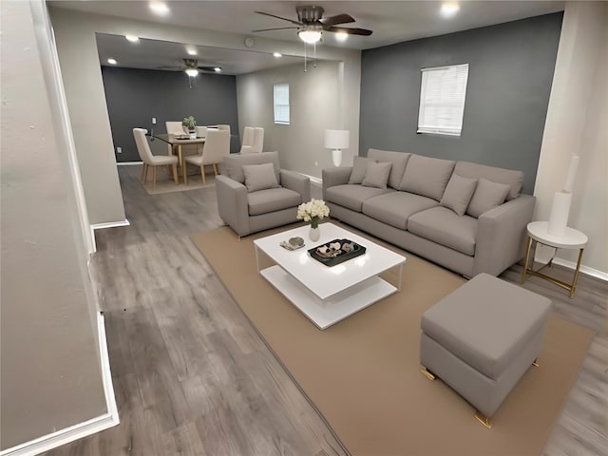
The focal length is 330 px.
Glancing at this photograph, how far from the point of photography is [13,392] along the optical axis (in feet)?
4.74

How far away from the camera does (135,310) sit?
263 centimetres

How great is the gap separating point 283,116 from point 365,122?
2.57 m

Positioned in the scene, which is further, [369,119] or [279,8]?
[369,119]

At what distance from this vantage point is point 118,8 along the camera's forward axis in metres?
3.37

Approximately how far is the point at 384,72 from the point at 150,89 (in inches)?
244

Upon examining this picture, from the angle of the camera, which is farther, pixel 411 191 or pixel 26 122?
pixel 411 191

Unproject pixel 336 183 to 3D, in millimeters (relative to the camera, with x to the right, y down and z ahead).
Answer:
(440, -593, 4480)

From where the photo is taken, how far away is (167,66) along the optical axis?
789 centimetres

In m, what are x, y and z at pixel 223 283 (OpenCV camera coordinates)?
(-0.72, 0.50, 2.97)

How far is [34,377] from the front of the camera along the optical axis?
148cm

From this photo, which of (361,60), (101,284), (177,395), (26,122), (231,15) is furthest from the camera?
(361,60)

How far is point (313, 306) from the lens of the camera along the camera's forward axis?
8.45 feet

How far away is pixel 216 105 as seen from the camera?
962cm

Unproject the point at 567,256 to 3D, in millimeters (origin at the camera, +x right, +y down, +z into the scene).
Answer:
(2581, 284, 3266)

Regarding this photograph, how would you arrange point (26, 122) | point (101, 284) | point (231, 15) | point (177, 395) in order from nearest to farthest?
point (26, 122), point (177, 395), point (101, 284), point (231, 15)

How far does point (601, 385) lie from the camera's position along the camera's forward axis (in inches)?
74.6

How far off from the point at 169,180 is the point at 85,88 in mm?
3087

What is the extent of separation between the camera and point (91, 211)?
4.19 meters

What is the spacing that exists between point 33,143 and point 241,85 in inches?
355

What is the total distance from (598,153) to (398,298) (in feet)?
7.50

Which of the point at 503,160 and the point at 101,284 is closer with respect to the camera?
the point at 101,284

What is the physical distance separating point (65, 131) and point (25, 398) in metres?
1.94
